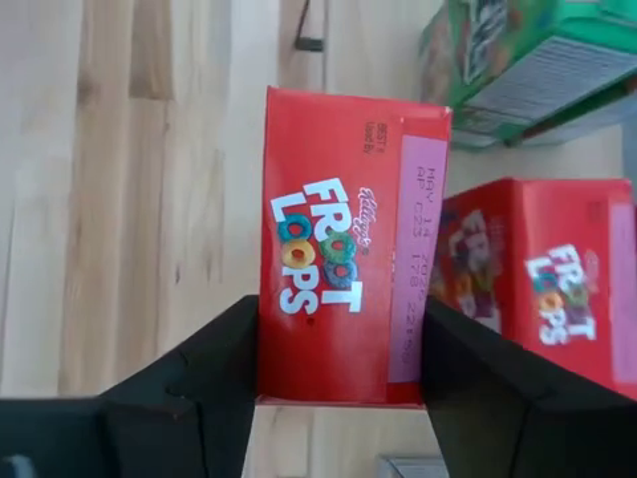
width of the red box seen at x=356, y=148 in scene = 4 centimetres
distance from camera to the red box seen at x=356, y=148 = 9 centimetres
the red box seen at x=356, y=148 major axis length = 6 centimetres
